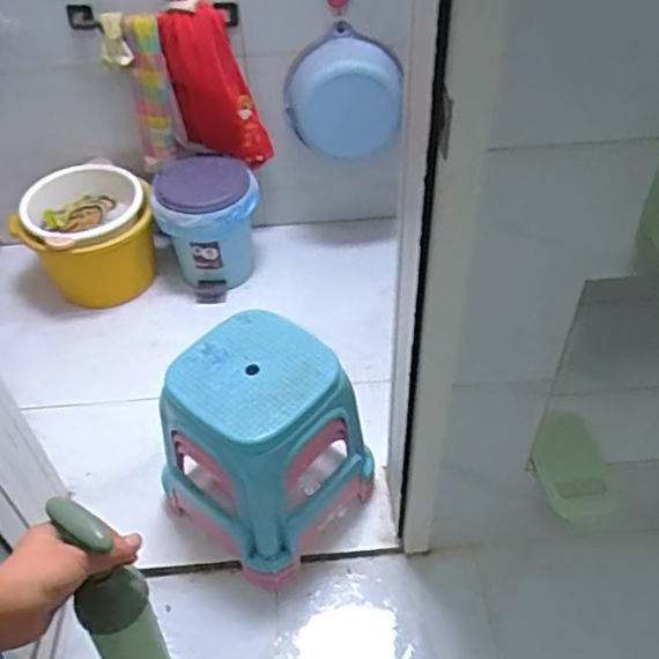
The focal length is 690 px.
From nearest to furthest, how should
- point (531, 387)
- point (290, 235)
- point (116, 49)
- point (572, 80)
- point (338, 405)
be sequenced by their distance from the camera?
point (572, 80) < point (531, 387) < point (338, 405) < point (116, 49) < point (290, 235)

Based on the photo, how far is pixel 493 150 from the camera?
734 millimetres

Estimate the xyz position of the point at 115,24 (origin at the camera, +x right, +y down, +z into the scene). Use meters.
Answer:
(-0.478, -0.679, 1.546)

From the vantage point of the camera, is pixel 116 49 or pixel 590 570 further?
pixel 116 49

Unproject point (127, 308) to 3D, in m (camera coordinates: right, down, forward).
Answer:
(-0.520, -0.055, 1.788)

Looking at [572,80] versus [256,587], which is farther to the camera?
[256,587]

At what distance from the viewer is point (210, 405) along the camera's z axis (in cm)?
114.9

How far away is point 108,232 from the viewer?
1629 mm

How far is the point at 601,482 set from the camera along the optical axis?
1.14 m

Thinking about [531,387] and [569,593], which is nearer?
[531,387]

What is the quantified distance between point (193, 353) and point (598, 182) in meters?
0.72

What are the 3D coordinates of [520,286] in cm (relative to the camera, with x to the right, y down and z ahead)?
(24.9, -5.7, 90.4)

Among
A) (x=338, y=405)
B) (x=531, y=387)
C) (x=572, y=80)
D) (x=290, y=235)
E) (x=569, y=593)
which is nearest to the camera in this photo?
(x=572, y=80)

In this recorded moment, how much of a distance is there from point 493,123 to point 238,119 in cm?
105.5

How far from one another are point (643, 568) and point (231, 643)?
801mm

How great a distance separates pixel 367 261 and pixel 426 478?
74.3cm

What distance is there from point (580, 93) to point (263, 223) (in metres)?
1.36

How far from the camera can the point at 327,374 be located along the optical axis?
1.19 m

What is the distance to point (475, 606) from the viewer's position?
131.1cm

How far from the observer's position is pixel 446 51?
0.67 metres

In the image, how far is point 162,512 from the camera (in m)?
1.41

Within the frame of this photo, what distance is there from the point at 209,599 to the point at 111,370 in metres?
0.63

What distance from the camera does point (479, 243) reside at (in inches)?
33.39
